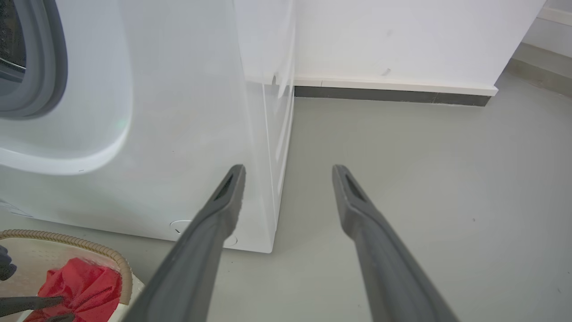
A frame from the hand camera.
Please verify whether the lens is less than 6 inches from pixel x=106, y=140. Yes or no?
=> No
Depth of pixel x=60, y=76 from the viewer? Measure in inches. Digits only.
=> 7.8
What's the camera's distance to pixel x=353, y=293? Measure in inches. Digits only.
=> 15.2
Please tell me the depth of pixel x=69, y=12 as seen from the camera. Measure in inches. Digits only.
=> 6.2
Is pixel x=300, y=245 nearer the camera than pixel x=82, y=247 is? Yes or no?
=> No
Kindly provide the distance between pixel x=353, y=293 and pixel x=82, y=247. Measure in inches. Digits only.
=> 17.6
